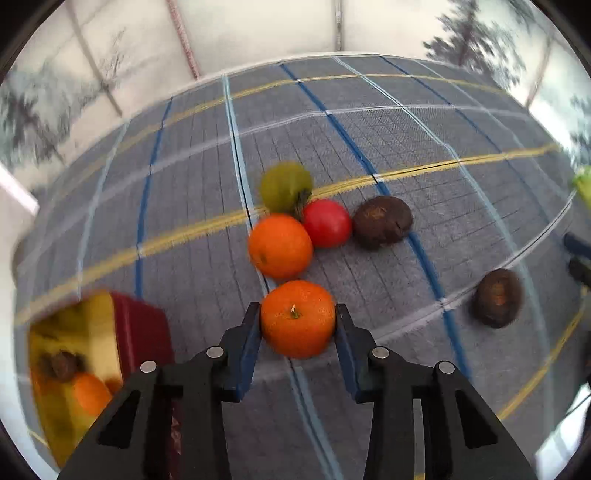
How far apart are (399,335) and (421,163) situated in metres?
0.150

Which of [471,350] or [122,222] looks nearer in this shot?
[471,350]

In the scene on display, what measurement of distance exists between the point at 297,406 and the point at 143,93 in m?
1.031

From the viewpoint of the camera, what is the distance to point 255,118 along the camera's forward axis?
22.2 centimetres

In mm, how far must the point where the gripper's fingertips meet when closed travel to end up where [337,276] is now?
32

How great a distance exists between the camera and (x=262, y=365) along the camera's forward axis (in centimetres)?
11.9

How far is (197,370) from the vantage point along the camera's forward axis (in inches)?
2.52

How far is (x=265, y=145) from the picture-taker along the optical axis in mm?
198

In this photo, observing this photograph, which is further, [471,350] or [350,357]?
[471,350]

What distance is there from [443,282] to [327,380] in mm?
97

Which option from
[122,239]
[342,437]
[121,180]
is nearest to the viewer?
[342,437]

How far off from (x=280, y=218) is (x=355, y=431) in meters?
0.131

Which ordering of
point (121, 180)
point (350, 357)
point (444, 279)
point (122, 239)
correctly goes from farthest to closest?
point (121, 180), point (122, 239), point (444, 279), point (350, 357)

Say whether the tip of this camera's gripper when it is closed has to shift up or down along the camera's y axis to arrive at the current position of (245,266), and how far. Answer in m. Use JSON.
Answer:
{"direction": "up", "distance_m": 0.024}

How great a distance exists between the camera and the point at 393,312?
125mm

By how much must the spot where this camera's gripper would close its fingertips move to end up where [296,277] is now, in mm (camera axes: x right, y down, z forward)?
(0, -18, 10)

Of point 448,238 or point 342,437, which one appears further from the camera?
point 448,238

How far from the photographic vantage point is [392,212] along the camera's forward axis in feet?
0.410

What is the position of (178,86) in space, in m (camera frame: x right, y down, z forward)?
(-0.416, -0.578, 0.570)

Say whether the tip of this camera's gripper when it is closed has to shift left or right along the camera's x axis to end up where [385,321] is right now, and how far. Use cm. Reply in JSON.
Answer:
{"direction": "right", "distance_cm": 5.3}

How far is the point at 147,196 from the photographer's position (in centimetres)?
18.9

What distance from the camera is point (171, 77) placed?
0.530 meters

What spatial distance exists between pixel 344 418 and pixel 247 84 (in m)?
0.402

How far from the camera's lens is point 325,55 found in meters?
0.319

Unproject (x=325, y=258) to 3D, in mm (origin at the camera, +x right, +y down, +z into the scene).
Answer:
(19, 5, 144)

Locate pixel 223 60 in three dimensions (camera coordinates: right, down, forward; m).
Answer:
(-0.234, -0.608, 0.512)

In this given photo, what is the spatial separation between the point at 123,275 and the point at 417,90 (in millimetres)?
430
